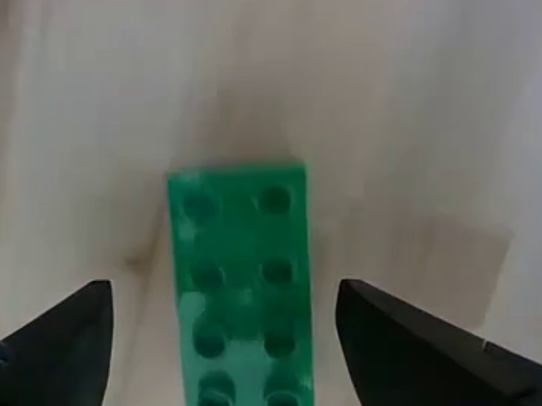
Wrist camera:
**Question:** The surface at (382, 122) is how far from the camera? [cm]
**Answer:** I'd estimate 13.4 centimetres.

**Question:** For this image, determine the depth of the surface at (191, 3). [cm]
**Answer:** 12.8 centimetres or so.

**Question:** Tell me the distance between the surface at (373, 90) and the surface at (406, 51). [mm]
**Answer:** Looks like 12 millimetres.

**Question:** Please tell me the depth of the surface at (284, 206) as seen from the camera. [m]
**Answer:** Estimated at 0.116 metres.

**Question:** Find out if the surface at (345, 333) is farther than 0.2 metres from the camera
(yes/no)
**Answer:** No

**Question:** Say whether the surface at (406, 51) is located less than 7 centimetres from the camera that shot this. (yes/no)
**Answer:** No

